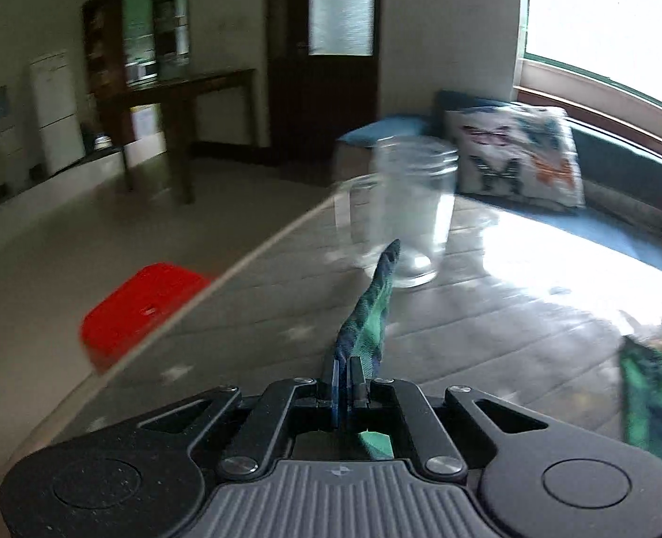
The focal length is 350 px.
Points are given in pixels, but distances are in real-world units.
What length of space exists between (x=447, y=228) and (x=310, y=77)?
2223mm

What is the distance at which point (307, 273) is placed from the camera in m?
0.38

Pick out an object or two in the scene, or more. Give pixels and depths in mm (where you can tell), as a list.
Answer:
- clear glass jar [405,211]
- red stool [141,306]: 640 mm

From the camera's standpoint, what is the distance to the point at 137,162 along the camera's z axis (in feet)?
9.67

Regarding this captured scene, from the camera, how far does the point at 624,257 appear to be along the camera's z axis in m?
0.42

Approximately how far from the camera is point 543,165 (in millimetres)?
1279

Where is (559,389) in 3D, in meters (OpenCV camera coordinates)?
(0.200, 0.105, 0.248)

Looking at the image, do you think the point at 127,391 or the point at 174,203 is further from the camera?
the point at 174,203

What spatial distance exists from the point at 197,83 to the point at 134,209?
94.6cm

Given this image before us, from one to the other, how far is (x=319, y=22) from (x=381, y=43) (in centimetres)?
72.5

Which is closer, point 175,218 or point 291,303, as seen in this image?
point 291,303

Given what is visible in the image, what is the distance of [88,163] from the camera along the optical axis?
3.11 meters

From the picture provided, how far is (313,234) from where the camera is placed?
0.45 metres

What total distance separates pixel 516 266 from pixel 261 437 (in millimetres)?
411

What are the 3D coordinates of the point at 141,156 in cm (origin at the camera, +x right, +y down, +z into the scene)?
(-191.7, -114.0, 306.0)

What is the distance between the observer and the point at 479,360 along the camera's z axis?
28.3 centimetres

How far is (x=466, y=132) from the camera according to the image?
1412 millimetres
